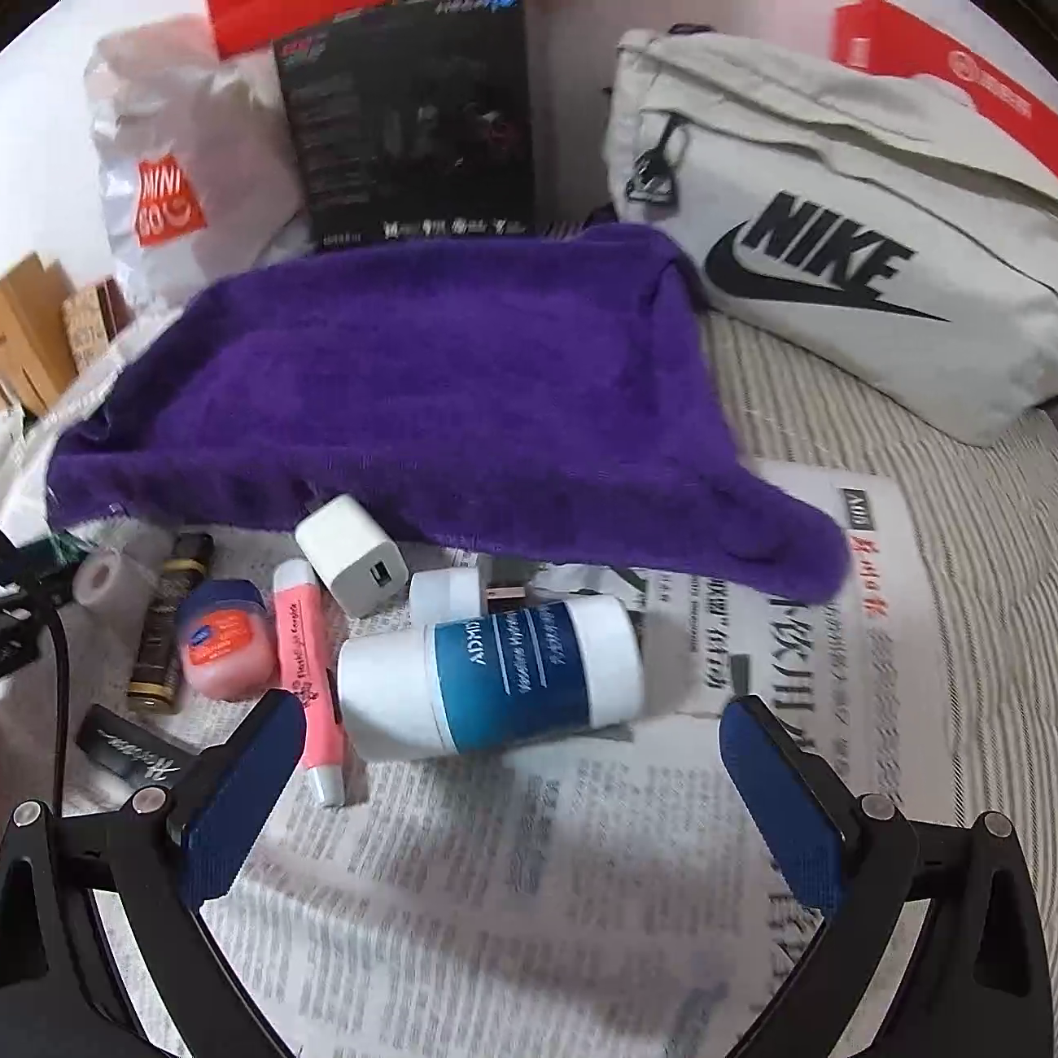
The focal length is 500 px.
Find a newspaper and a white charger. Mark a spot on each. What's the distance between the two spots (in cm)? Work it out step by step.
Newspaper: at (590, 894), depth ≈ 10.8 cm
White charger: at (350, 553), depth ≈ 14.9 cm
Offset across the image ≈ 11.4 cm
Depth offset = 14.9 − 10.8 = 4.1 cm
Distance = √(offset across the image² + depth offset²) = √(11.4² + 4.1²) = 12.1 cm
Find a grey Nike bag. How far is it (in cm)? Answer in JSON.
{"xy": [861, 218], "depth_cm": 16.6}
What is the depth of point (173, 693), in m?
0.146
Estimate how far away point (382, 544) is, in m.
0.152
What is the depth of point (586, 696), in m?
0.117
